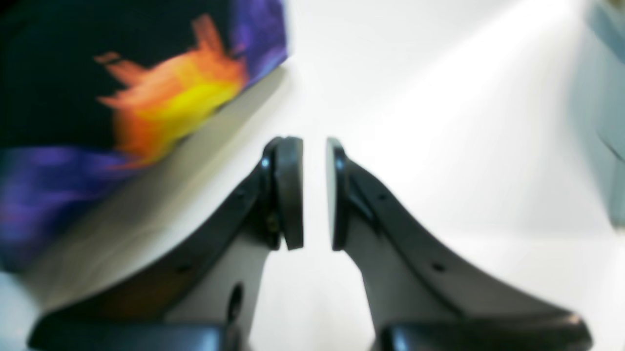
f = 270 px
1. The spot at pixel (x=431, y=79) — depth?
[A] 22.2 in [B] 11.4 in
[B] 11.4 in
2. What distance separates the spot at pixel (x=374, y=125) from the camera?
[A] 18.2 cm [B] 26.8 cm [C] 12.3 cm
[B] 26.8 cm
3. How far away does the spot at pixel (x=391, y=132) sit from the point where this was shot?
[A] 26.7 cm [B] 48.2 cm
[A] 26.7 cm
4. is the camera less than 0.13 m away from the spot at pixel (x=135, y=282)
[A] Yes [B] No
[A] Yes
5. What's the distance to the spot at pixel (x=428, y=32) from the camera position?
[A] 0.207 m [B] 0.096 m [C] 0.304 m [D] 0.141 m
[C] 0.304 m
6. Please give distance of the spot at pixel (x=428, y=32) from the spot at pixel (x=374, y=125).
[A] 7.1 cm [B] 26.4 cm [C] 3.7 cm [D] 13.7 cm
[D] 13.7 cm
